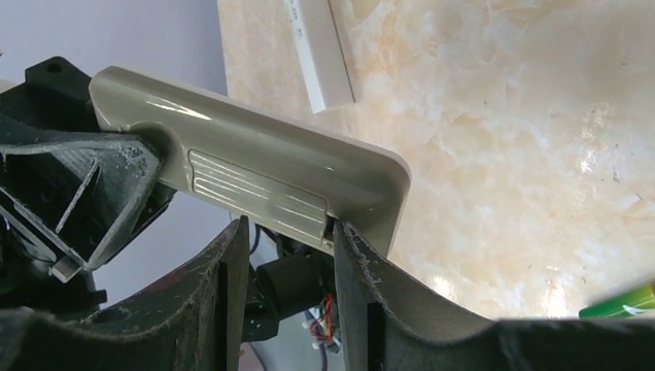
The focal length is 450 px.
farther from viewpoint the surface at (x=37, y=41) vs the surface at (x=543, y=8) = the surface at (x=37, y=41)
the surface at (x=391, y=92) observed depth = 12.7in
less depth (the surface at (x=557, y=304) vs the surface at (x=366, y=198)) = the surface at (x=366, y=198)
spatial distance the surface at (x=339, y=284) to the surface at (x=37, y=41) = 22.7in
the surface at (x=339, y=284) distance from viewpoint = 5.1in
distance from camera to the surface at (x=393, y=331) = 2.5in
